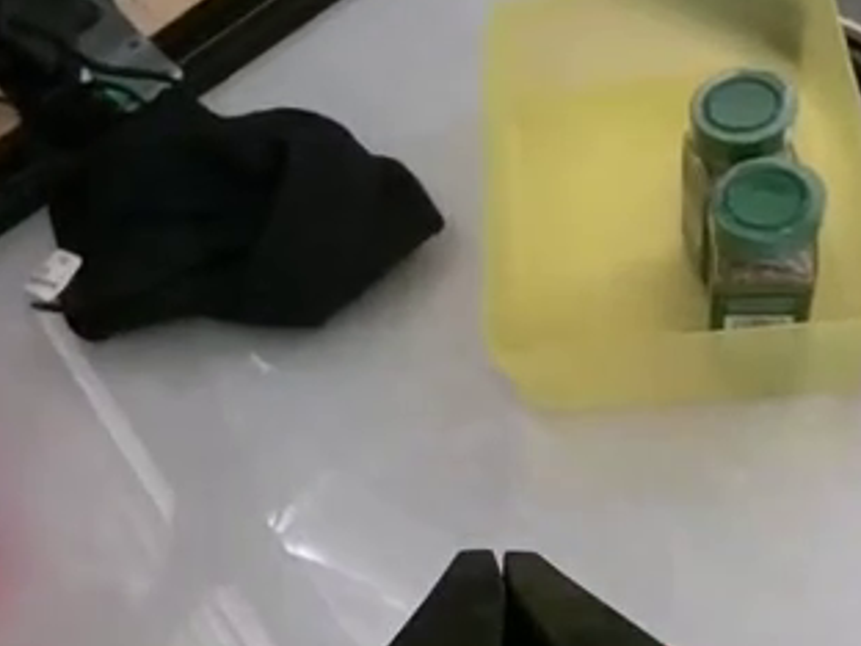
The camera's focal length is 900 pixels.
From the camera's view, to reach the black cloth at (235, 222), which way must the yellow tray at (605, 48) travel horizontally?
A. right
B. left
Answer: B.
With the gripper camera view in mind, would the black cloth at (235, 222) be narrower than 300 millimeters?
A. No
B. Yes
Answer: B.
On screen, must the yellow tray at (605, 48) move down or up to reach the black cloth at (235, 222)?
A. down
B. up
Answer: A.
